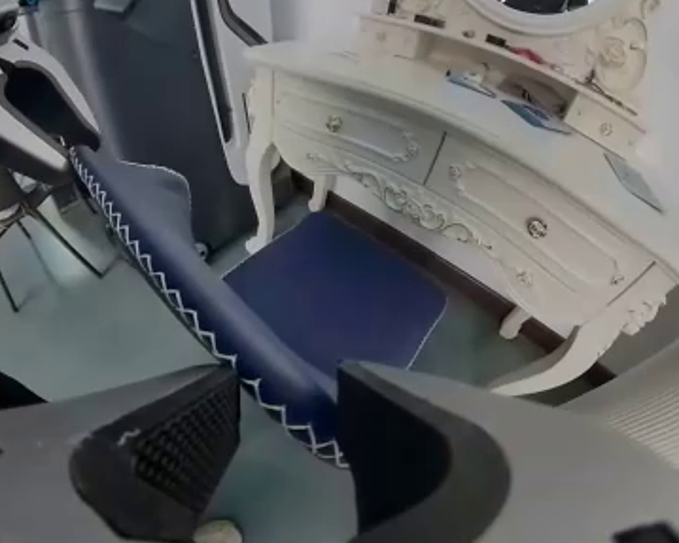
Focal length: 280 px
camera to the point at x=144, y=29 distance pls
1: 40.6 centimetres 2: 66.1 centimetres
1
Checking: how far is the point at x=490, y=65 from my camera right now?
1: 260.6 centimetres 2: 123.2 centimetres 3: 27.5 centimetres 4: 58.3 centimetres
4
What's the 3D distance the point at x=490, y=65 to the point at x=432, y=277?
1: 13.6 centimetres 2: 24.7 centimetres 3: 81.5 centimetres 4: 44.9 centimetres
3
Give the depth of the point at x=256, y=241 relative to the camera.
1: 398.6 centimetres 2: 205.5 centimetres 3: 772.9 centimetres 4: 106.0 centimetres
4
Camera-wise, the point at x=528, y=322 or the point at x=256, y=55, which is closer?
1: the point at x=256, y=55 2: the point at x=528, y=322
1
depth of the point at x=222, y=383
1: 8.5 centimetres 2: 4.0 centimetres
1
